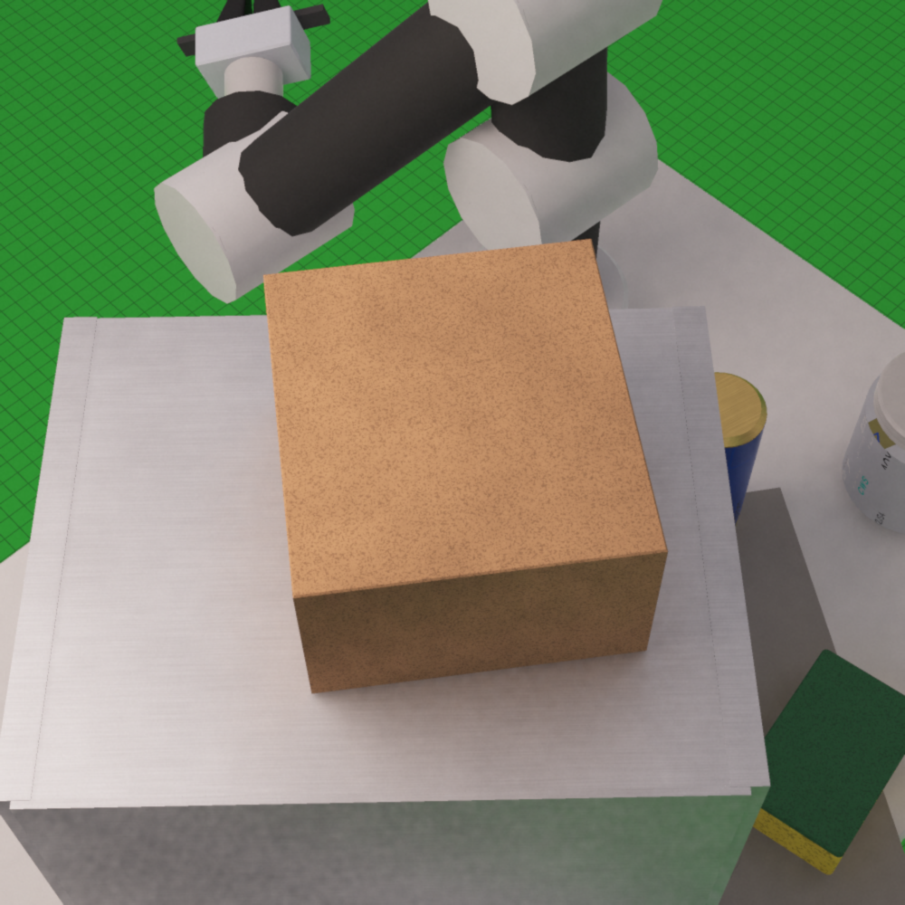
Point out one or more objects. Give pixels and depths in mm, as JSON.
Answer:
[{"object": "box", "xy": [460, 466], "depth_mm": 633}]

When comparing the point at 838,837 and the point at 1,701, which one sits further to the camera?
the point at 1,701

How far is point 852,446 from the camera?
998mm

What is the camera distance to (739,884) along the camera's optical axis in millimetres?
880

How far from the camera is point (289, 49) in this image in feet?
3.522

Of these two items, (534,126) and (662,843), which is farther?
(534,126)

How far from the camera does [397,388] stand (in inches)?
25.77

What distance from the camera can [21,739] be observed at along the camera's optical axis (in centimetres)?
66.4

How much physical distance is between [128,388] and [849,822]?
45.7 cm

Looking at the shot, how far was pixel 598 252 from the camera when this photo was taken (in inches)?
43.11

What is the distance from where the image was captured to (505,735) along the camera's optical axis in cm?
66.4

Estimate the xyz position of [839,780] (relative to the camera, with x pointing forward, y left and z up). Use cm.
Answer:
(87.5, -21.8, -18.5)

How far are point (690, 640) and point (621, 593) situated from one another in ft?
0.227

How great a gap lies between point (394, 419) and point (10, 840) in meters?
0.418

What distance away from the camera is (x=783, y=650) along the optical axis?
0.960 metres

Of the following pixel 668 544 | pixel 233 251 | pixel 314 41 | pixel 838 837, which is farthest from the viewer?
pixel 314 41

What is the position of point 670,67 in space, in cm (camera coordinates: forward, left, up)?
(245.0, -34.3, 60.7)

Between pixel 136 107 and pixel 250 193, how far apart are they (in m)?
1.503
